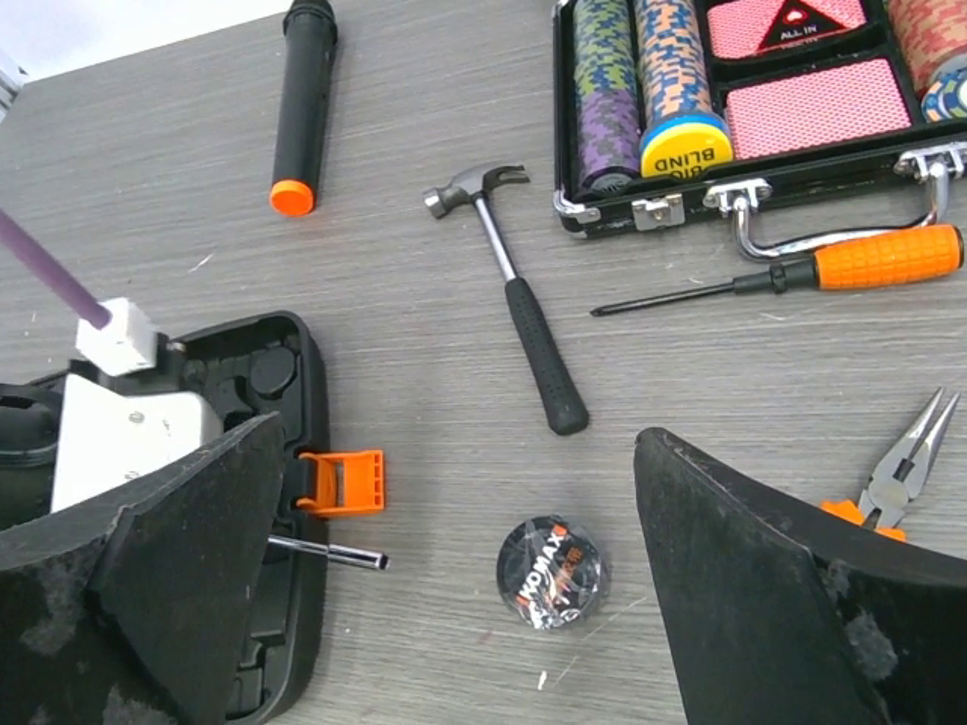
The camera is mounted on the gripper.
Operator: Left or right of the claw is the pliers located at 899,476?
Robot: I'd say right.
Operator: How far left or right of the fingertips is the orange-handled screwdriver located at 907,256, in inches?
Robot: It comes to 8.6 in to the right.
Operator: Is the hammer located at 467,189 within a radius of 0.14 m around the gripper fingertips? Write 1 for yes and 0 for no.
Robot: 0
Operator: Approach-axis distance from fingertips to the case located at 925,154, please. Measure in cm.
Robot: That'd be 21.0 cm.
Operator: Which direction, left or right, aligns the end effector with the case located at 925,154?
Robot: Right, judging by the image.
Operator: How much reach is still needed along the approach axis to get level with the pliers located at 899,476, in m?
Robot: The pliers located at 899,476 is 0.063 m ahead.
